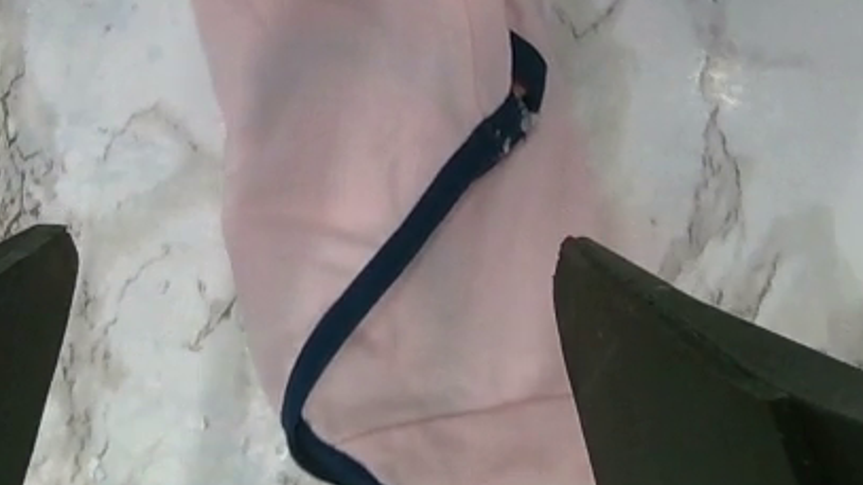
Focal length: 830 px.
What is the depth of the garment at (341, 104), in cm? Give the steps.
Physical span ≈ 9.1 cm
Endpoints: (225, 127), (554, 63)
Span in pixels = √((554 - 225)² + (127 - 63)²) = 335 px
Distance from the camera = focal length · physical span / span in pixels = 830 · 9.1 / 335 = 22.5 cm
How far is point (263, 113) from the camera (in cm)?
23.1
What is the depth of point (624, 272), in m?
0.120
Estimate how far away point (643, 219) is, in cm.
21.9
